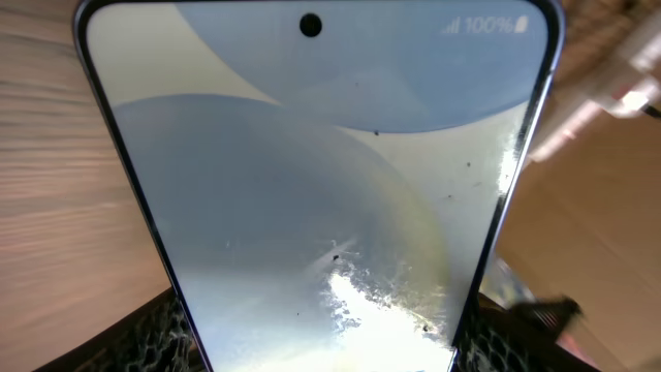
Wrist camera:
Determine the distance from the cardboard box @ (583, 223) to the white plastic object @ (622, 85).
~51.5 cm.
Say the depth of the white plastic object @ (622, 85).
~37.3 cm.
